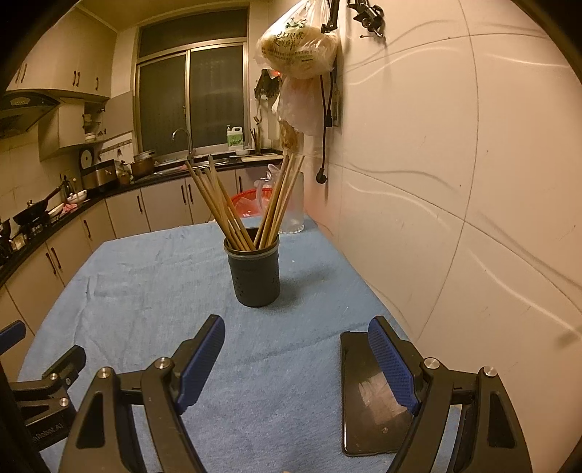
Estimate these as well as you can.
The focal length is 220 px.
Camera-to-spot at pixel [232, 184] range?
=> 145.1 cm.
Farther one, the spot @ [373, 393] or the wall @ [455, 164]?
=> The wall.
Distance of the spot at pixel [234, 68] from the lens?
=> 147.6 cm.
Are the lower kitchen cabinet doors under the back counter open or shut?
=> Shut
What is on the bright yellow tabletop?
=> The tabletop is blue-grey rather than yellow, and it has a dark cup of sticks and a flat dark rectangular object on it.
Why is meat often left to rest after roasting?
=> Resting lets the juices redistribute so the meat stays moist when it is cut.
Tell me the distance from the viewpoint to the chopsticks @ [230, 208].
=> 32.3 cm.
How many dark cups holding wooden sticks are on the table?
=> Just one
